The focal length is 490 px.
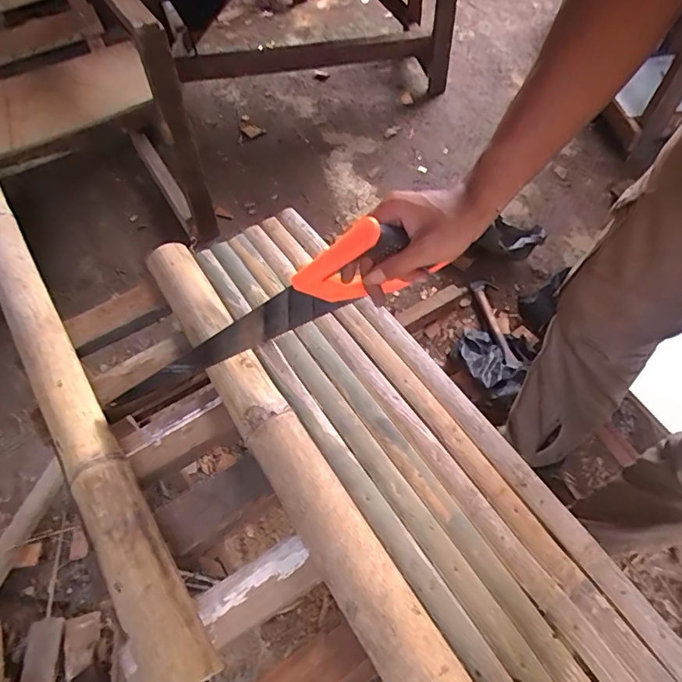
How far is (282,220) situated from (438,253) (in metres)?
0.406

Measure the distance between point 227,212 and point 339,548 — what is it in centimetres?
109.2

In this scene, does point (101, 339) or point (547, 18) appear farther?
point (547, 18)

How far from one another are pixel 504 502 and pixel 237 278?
1.545ft

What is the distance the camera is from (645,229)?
0.558m

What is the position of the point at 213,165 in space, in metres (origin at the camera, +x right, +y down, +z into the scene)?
(-0.377, -0.519, 1.458)

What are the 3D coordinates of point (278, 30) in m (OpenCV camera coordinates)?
(-0.250, -1.236, 1.969)

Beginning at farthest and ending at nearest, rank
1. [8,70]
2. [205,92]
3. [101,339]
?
[205,92] → [8,70] → [101,339]

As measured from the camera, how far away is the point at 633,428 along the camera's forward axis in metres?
1.045

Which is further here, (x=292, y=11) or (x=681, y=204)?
(x=292, y=11)

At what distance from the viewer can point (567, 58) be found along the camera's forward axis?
40.7 centimetres

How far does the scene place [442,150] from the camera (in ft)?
5.030

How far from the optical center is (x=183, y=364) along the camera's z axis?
1.838ft

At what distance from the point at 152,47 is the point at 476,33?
1.384m

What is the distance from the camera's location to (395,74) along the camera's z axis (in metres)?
1.768

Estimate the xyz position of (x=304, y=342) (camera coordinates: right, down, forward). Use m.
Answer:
(-0.049, 0.003, 0.668)

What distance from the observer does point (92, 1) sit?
1.300 metres

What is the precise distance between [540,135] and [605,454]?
789 mm

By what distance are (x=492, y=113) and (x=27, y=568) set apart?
1792mm

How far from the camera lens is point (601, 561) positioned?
513 mm

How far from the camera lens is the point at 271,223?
0.776 meters

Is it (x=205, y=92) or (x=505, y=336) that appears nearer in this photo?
(x=505, y=336)

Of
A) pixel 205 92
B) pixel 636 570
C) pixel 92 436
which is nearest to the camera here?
pixel 92 436
